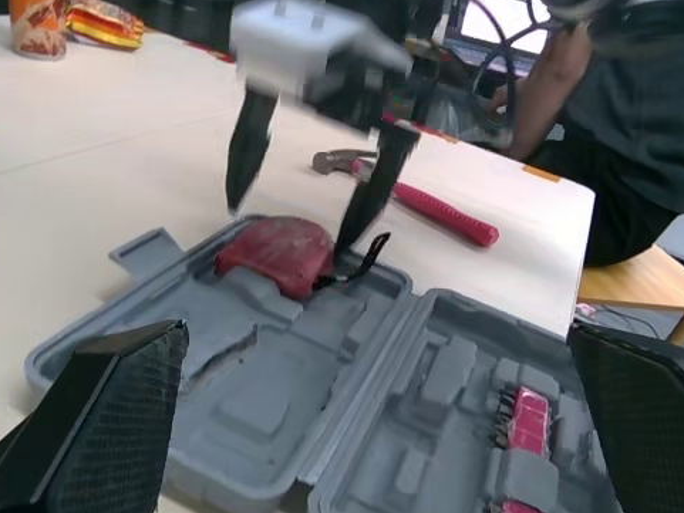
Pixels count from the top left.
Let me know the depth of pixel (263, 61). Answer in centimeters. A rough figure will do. 24 cm.
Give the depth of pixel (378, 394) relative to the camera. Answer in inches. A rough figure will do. 10 in.
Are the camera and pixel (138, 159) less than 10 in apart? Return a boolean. False
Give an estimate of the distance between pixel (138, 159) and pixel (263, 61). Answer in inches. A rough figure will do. 10 in.
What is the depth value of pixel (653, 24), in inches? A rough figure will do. 13 in.
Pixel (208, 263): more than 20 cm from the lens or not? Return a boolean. True
